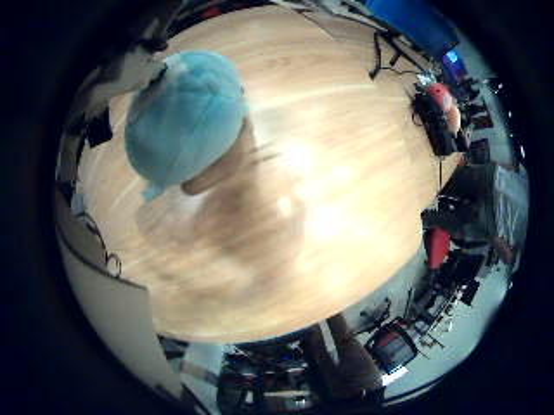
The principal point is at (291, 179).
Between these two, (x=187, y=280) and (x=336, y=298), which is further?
(x=336, y=298)

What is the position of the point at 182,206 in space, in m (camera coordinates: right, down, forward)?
(-0.124, 0.018, 0.125)

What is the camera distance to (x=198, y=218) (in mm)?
128

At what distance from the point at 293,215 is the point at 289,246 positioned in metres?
0.036

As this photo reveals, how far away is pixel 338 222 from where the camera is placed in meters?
0.148

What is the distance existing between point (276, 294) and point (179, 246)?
139mm

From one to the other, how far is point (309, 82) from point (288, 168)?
0.125m

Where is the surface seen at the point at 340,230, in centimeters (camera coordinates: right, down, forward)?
(6.3, 4.9, 14.8)

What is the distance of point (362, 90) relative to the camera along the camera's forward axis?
0.494 ft

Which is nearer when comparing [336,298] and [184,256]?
[184,256]

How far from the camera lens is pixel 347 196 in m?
0.148

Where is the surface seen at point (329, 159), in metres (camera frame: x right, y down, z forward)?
(0.048, -0.036, 0.145)

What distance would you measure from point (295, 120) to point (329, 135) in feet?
0.148

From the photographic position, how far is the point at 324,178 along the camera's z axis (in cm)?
14.4

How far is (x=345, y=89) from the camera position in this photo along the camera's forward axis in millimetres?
147

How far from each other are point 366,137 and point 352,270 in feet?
0.605

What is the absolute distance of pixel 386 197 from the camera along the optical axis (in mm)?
157

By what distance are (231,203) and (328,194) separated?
0.108 meters

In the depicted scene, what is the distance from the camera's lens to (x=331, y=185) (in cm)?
14.5

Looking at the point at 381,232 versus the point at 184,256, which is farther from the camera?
the point at 381,232

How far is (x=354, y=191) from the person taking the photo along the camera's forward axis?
0.149 metres
